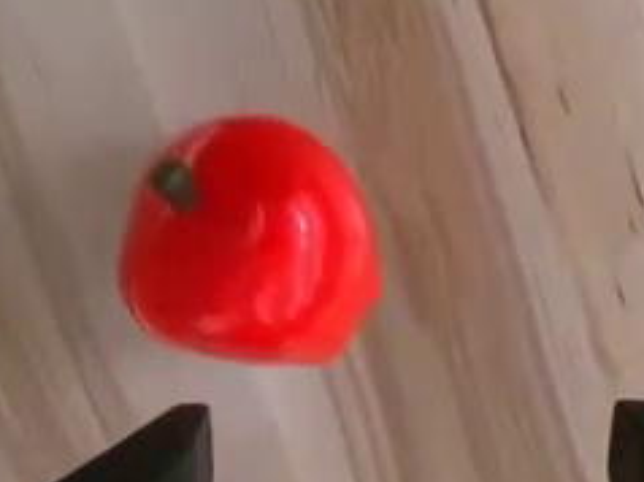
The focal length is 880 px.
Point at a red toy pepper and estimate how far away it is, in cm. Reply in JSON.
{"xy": [250, 242], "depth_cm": 18.0}
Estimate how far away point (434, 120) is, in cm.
23.2
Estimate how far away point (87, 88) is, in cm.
22.5
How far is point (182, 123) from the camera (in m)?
0.228
